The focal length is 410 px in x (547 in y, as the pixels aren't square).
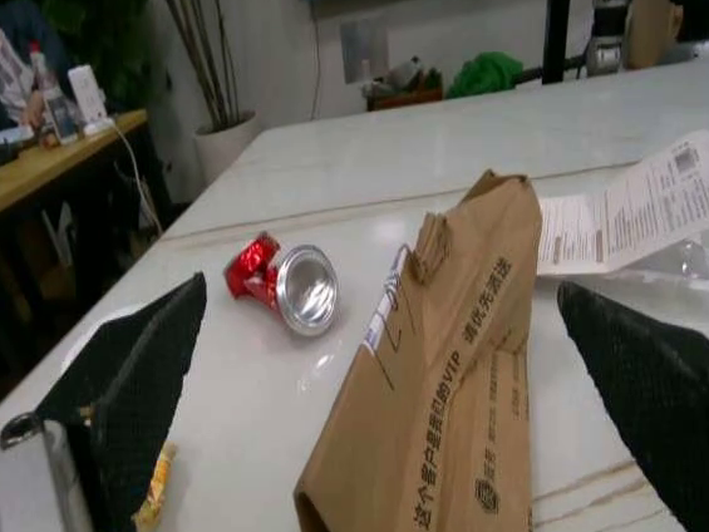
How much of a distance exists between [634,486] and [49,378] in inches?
17.15

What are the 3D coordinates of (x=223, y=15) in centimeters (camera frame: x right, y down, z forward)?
(-76.0, -109.1, 235.8)

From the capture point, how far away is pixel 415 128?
66.9 centimetres

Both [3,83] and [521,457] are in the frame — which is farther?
[3,83]

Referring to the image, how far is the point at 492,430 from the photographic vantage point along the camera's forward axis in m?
0.207

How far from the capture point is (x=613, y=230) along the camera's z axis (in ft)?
1.048

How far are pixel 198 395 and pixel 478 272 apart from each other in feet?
0.695

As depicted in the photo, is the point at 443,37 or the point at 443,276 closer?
the point at 443,276

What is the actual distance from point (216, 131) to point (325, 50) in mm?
710

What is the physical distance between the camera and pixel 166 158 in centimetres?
274.3

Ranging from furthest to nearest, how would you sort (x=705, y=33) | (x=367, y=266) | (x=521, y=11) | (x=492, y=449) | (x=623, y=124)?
(x=521, y=11) > (x=705, y=33) > (x=623, y=124) > (x=367, y=266) > (x=492, y=449)

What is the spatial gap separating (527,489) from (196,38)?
247.8 cm

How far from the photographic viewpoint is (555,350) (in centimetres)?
27.4

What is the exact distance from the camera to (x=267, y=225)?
49.7 centimetres

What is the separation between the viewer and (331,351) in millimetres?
311

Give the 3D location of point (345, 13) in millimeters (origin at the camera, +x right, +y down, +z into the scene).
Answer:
(-48, -1023, 2220)

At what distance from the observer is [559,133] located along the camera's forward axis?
0.548 metres

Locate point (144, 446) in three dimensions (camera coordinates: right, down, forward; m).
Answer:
(-0.044, 0.028, 0.082)

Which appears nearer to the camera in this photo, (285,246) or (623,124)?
(285,246)

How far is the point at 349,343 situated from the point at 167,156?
9.218 ft

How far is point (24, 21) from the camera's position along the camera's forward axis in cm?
163.7

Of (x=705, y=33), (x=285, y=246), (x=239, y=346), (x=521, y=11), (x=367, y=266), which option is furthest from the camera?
(x=521, y=11)

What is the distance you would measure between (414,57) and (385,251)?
6.038ft
